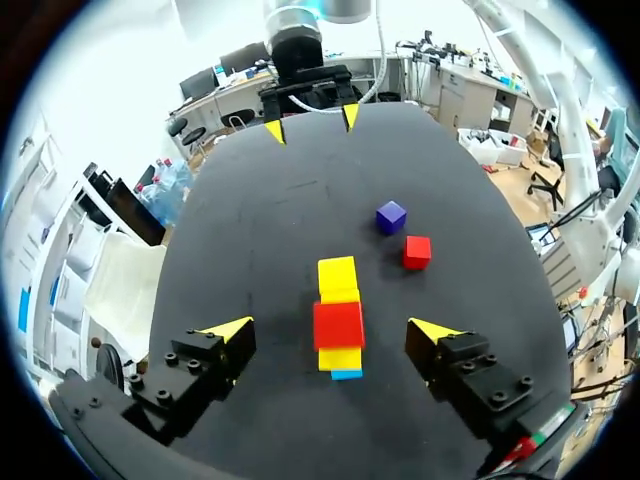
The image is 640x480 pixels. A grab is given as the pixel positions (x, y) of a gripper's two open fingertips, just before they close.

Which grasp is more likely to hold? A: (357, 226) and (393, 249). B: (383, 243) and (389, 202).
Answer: B

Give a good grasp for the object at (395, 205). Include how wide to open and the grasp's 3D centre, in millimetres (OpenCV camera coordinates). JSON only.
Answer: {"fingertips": [[372, 215], [409, 227]], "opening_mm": 59, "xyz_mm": [88, -34, 295]}

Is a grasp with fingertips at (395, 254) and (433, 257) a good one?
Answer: Yes

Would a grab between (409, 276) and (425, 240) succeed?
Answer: Yes

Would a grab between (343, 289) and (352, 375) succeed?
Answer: Yes

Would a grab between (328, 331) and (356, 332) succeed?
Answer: No

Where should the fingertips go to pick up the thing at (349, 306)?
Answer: [[307, 332], [377, 329]]

